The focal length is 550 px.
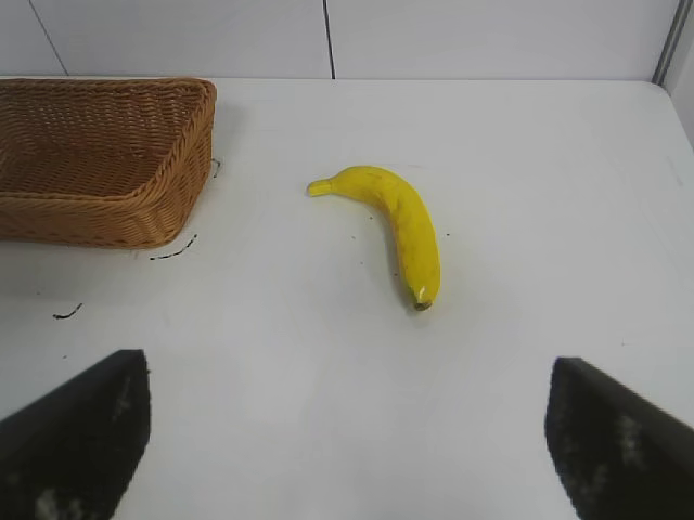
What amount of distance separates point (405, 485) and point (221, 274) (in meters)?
0.239

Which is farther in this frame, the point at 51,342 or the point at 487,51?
the point at 487,51

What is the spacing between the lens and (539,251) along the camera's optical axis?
1.601ft

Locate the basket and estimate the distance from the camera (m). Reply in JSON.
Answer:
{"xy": [110, 211], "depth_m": 0.453}

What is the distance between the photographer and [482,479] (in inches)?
13.56

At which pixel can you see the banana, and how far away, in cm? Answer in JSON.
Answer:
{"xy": [396, 222], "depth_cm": 48.1}

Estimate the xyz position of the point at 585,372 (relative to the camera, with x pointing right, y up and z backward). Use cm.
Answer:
(4.6, -2.4, -11.0)

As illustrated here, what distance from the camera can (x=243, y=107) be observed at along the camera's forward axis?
27.75 inches

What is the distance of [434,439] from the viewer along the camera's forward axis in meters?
0.365

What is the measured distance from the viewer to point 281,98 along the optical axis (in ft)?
2.360

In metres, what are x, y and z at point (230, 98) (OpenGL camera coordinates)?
(-0.156, 0.195, -0.724)

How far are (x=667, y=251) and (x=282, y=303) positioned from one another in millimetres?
331

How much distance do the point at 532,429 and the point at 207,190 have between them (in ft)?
1.264

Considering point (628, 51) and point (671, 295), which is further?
point (628, 51)

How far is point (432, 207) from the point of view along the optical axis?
540mm

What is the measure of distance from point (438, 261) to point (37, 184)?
0.440 meters

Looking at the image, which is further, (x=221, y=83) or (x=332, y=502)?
(x=221, y=83)

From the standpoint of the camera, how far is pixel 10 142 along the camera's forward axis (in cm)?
62.4

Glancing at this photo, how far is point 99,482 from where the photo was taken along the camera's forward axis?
0.327 ft
